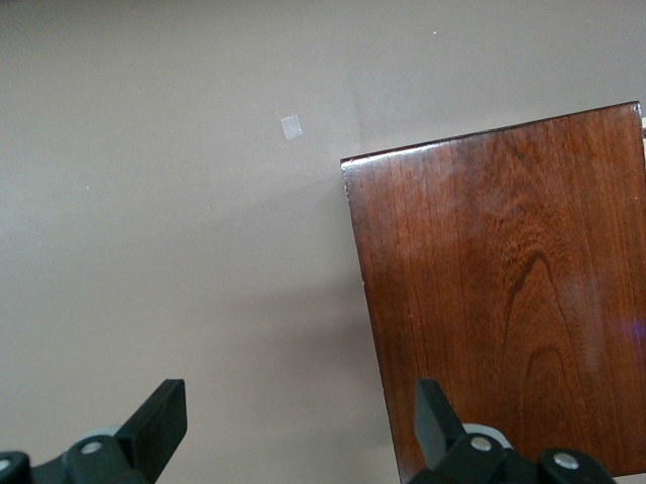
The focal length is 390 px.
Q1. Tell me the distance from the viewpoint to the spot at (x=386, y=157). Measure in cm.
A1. Looks like 34.2 centimetres.

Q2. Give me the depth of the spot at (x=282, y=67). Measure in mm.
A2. I'd say 535 millimetres.

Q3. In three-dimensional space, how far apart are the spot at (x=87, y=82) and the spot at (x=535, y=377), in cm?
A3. 66.8 centimetres

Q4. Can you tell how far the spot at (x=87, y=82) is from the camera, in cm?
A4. Maybe 55.0 centimetres.

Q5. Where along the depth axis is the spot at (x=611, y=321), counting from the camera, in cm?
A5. The depth is 34.9 centimetres.

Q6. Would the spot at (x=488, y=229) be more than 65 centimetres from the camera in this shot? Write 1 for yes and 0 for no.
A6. 0

